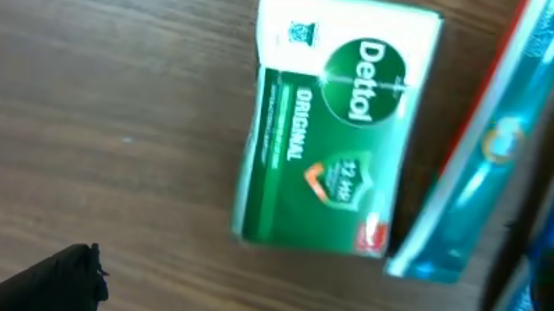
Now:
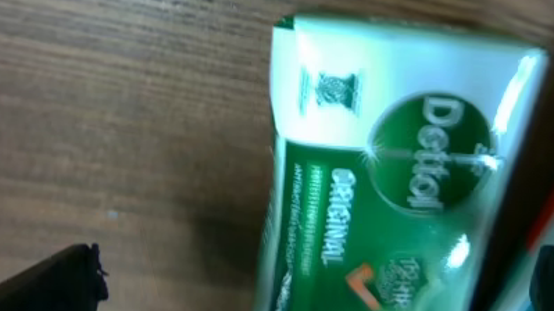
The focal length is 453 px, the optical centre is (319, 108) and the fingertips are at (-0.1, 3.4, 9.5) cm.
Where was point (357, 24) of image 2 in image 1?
out of view
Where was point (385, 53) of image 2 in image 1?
[336, 10]
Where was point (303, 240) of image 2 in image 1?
[274, 141]
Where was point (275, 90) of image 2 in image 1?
[260, 32]
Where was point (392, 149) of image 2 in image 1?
[338, 76]
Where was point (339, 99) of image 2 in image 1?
[303, 38]
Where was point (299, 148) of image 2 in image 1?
[275, 72]
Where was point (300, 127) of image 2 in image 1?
[276, 57]
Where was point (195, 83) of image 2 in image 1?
[199, 38]
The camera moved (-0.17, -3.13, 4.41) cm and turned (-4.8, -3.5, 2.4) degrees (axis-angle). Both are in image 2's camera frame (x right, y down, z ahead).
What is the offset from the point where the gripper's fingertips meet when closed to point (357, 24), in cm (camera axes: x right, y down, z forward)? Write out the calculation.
Match in image 1: out of view, so can't triangulate
Depth: about 9.4 cm
Right of the camera = (x - centre x) * depth / focal length = (357 - 319) * 9.4 / 453 = 0.8 cm
Down from the camera = (y - centre y) * depth / focal length = (24 - 108) * 9.4 / 453 = -1.7 cm
Offset = (right, down, depth) - fingertips = (0.8, -1.7, 9.4) - (-0.1, 3.4, 9.5) = (0.9, -5.1, -0.1) cm
If I closed now, would that point be between the fingertips? no
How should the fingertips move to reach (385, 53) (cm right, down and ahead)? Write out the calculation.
Match in image 1: (336, 10)
Lens distortion: small
Corrected for the turn = (336, 10) rotated by (4.8, 3.5, -2.4) degrees = (359, -32)
Parallax in y = -32 - 53 = -85 px
Pixels from centre = -32 - 108 = -140 px
Depth = (focal length * move down - pixels from centre * move ahead) / parallax = (453 * (-3.13) - (-140) * 4.41) / (-85) = (-1417.89 - (-617.4)) / (-85) = -800.49 / (-85) = 9.4 cm
Right of the camera = (x - centre x) * depth / focal length = (385 - 319) * 9.4 / 453 = 1.4 cm
Down from the camera = (y - centre y) * depth / focal length = (53 - 108) * 9.4 / 453 = -1.1 cm
Offset = (right, down, depth) - fingertips = (1.4, -1.1, 9.4) - (-0.1, 3.4, 9.5) = (1.5, -4.5, -0.1) cm
If I closed now, would that point be between the fingertips? no
